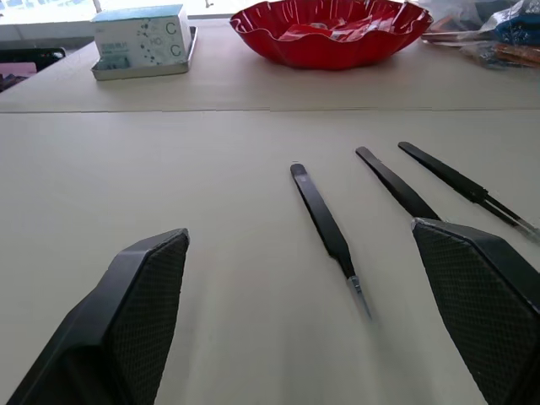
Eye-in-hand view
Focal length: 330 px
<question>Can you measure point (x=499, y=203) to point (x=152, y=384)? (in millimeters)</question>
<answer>197 millimeters.</answer>
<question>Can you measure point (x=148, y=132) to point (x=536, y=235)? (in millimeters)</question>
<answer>270 millimeters.</answer>
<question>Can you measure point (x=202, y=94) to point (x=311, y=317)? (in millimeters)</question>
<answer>269 millimeters.</answer>
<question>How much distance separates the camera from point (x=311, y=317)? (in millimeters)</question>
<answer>137 millimeters.</answer>
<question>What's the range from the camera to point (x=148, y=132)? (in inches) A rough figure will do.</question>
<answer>11 inches.</answer>
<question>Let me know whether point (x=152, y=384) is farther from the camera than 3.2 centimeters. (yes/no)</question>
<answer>Yes.</answer>
